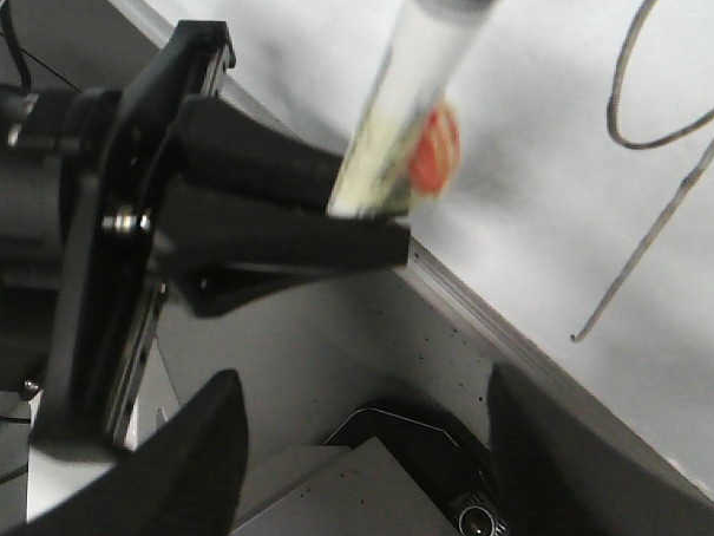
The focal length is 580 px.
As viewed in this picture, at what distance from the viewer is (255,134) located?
0.565ft

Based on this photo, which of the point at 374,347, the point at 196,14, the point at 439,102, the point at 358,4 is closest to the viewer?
the point at 439,102

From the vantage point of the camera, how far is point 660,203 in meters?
0.16

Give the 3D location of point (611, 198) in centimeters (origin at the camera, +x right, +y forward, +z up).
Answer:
(7.7, 17.4, 2.1)

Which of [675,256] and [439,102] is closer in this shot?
[439,102]

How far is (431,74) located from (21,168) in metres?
0.10

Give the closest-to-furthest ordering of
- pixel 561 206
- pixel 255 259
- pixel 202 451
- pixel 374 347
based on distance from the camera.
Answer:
1. pixel 202 451
2. pixel 255 259
3. pixel 561 206
4. pixel 374 347

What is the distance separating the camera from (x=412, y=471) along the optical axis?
100.3 cm

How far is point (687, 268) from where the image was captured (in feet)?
0.54

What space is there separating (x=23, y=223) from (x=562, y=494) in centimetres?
13.6

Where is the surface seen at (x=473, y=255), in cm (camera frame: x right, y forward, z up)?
(4.6, 22.5, 0.5)

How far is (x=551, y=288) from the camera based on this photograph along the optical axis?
0.20 metres

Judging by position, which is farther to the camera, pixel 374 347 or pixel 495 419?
pixel 374 347

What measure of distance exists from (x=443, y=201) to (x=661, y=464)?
0.386ft

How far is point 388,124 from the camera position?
13.3cm

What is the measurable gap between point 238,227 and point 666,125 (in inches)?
4.65

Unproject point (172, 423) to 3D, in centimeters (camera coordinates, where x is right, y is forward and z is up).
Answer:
(-2.9, 9.2, -2.4)

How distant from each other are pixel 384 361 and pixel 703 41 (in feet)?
3.49

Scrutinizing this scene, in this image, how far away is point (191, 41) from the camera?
20.6 centimetres

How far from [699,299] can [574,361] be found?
0.171ft

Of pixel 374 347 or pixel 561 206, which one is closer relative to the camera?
pixel 561 206

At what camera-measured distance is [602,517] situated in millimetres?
65

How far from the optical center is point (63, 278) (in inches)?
5.52
